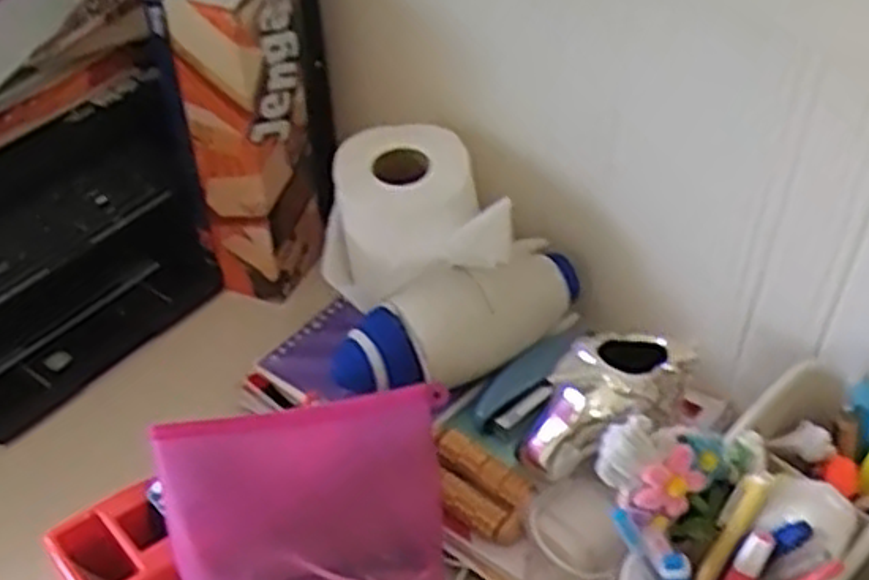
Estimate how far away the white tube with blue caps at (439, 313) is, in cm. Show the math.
Opposite edges: (331, 376), (579, 278)
Real size ≈ 19.5 cm
Size in the image = √((579 - 331)² + (376 - 278)²) = 267 px
Focal length ≈ 990 px
Depth = focal length · real size / size in the image = 990 · 19.5 / 267 = 72.3 cm
